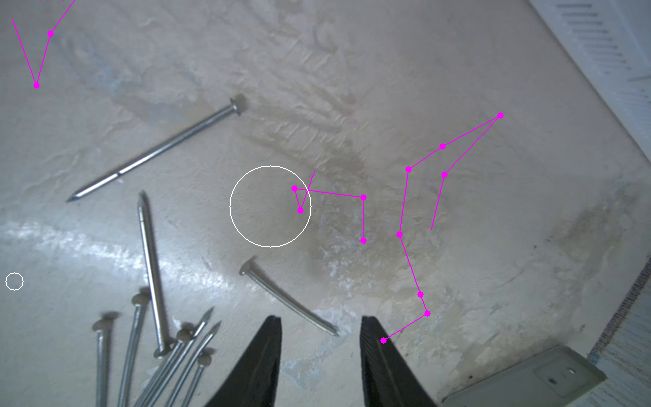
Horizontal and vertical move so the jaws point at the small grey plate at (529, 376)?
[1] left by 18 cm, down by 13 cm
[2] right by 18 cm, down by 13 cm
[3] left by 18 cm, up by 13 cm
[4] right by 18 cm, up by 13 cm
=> [2]
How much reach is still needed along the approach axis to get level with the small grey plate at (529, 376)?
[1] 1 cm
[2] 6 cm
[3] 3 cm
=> [2]
